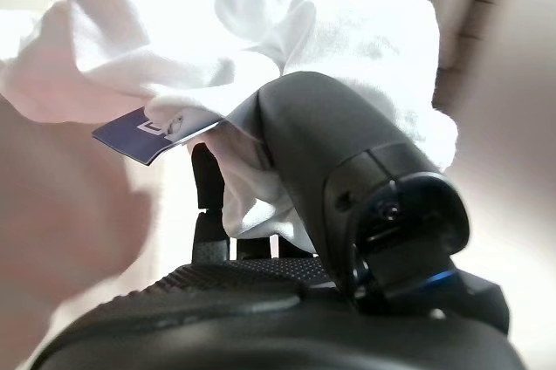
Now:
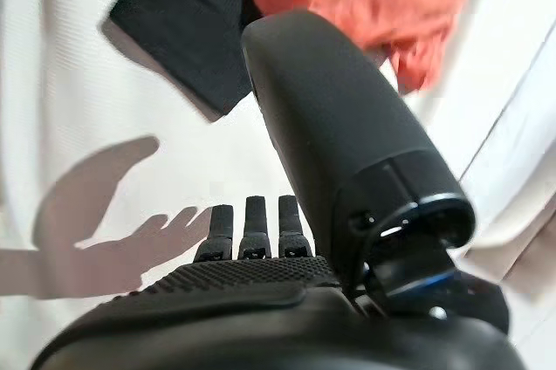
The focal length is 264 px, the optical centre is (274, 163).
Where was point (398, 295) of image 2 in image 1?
on the gripper
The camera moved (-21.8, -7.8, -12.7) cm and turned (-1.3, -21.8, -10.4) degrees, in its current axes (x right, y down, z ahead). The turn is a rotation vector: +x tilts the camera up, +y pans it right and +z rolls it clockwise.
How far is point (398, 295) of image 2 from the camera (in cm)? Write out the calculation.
Same point in image 1: it moves with the camera, so can't triangulate
Depth ≈ 4.7 cm
